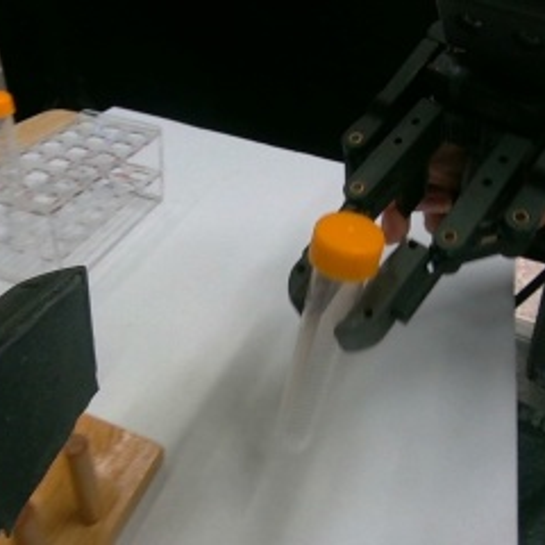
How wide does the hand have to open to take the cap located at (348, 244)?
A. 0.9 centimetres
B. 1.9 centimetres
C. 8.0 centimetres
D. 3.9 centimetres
B

